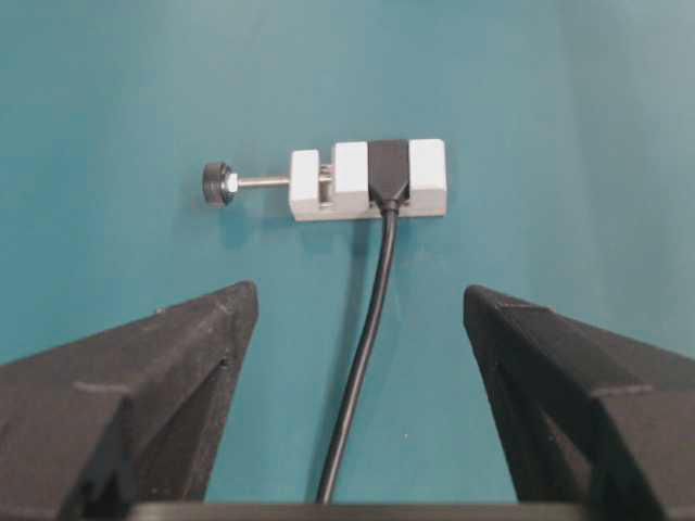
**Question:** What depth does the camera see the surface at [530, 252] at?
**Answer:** From where the picture was taken, the surface at [530, 252] is about 11.3 inches away.

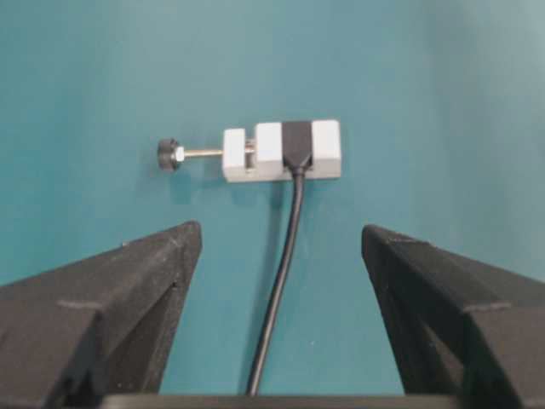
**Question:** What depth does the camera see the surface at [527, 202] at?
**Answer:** From where the picture was taken, the surface at [527, 202] is about 11.6 inches away.

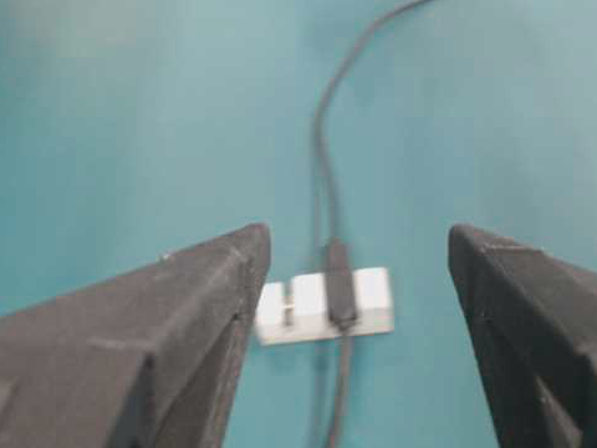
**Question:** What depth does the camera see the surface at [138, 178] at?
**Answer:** From where the picture was taken, the surface at [138, 178] is about 19.7 inches away.

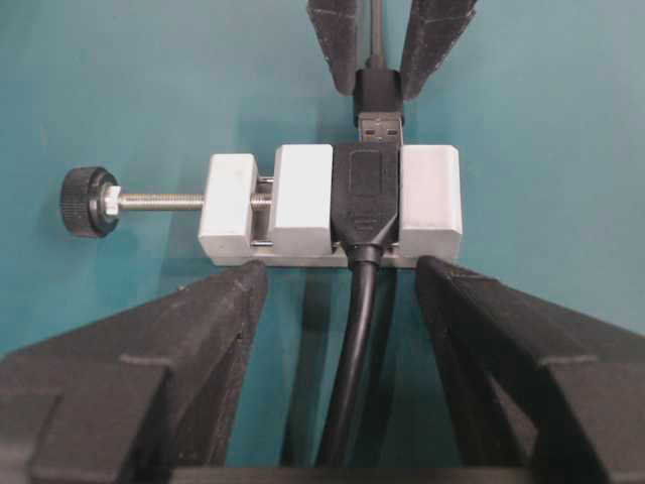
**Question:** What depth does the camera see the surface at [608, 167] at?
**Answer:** From where the picture was taken, the surface at [608, 167] is about 7.2 inches away.

